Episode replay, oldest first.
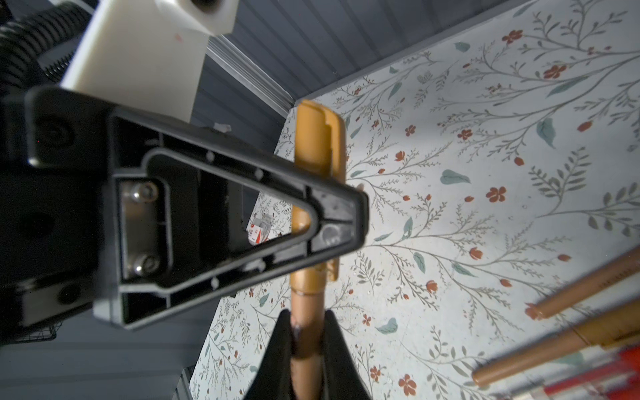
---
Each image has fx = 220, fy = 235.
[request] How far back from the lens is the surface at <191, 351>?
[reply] 55.0 cm
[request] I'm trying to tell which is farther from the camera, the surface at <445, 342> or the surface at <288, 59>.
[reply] the surface at <288, 59>
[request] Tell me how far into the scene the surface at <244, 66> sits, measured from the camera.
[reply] 61.5 cm
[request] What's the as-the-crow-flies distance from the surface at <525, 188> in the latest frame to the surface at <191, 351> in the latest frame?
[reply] 70.1 cm
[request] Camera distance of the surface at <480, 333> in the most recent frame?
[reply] 19.8 cm
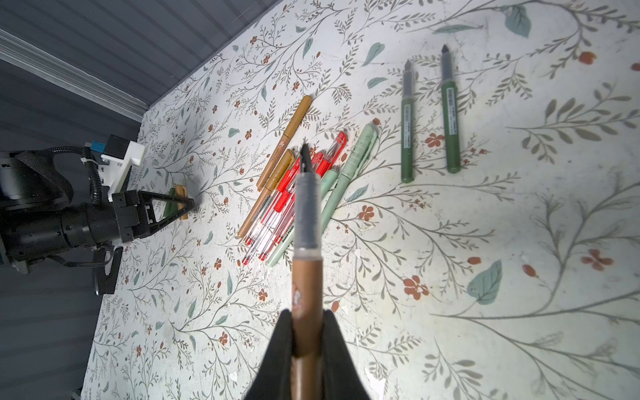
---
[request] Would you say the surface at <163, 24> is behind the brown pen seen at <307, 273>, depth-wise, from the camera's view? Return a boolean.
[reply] true
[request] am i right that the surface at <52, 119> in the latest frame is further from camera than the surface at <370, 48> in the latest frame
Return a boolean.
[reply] true
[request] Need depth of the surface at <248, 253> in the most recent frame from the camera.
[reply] 30.7 cm
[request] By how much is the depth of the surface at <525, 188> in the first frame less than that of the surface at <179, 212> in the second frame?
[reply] 15.9 cm
